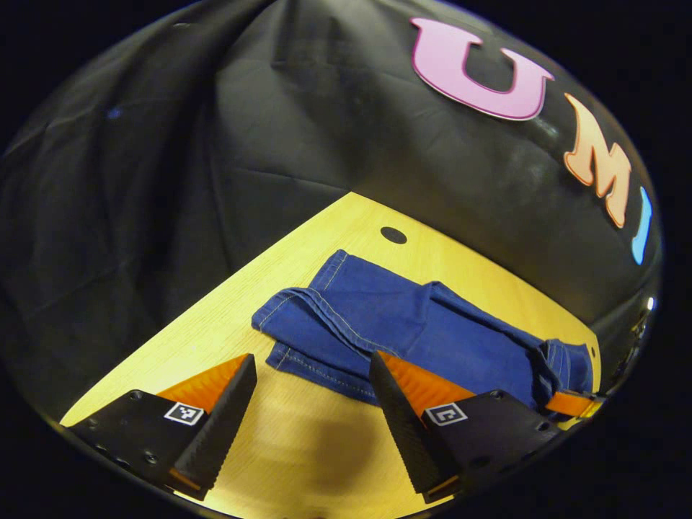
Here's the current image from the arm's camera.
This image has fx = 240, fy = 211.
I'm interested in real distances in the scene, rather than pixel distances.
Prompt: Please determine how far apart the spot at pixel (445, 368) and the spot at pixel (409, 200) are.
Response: Approximately 426 mm.

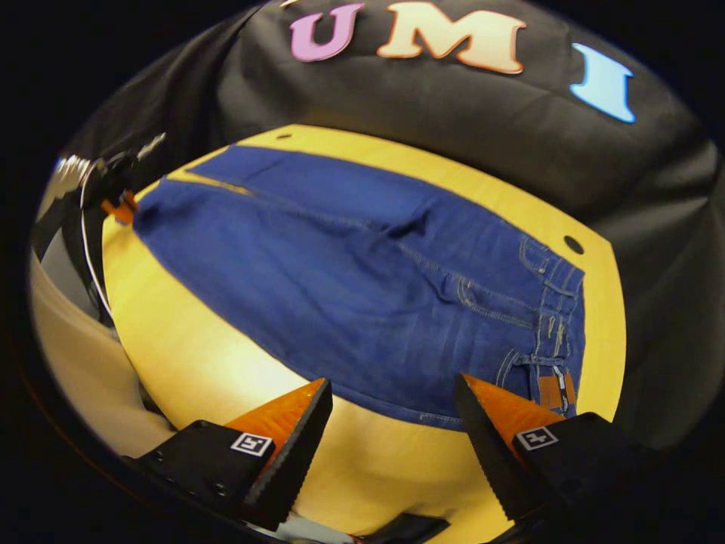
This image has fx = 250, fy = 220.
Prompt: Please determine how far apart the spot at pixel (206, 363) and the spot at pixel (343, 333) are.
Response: Approximately 159 mm.

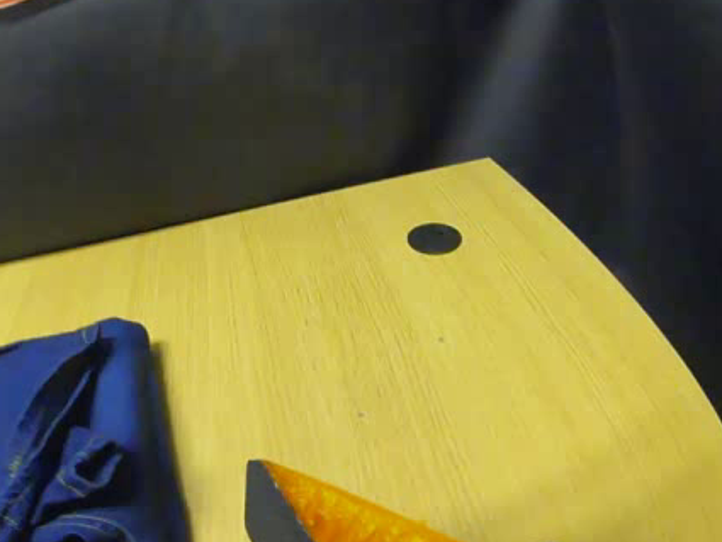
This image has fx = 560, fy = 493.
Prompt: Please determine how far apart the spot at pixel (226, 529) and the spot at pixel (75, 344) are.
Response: Approximately 217 mm.

